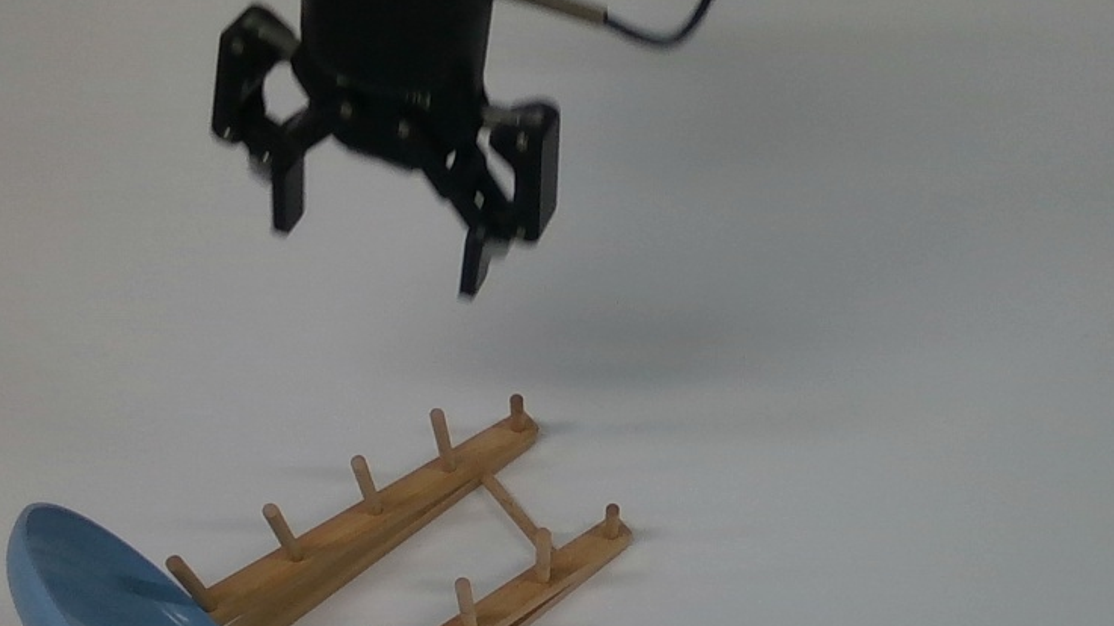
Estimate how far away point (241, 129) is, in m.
0.584
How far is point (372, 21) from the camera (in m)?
0.500
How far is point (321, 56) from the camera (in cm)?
52.1
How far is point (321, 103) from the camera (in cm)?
56.4
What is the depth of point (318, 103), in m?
0.565
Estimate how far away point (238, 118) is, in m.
0.581
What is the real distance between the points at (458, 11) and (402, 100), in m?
0.059
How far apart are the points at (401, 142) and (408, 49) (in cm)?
5.5
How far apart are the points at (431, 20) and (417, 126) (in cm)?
6.0
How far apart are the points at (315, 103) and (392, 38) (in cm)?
7.6
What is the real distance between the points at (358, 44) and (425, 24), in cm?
2.7
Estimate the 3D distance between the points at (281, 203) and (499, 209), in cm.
10.4
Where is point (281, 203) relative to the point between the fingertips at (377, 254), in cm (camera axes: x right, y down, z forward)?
-4.0, -2.1, -1.8
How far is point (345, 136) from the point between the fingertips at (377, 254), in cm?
7.1
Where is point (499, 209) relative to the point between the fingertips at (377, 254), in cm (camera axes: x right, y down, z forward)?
6.1, -1.4, -4.0
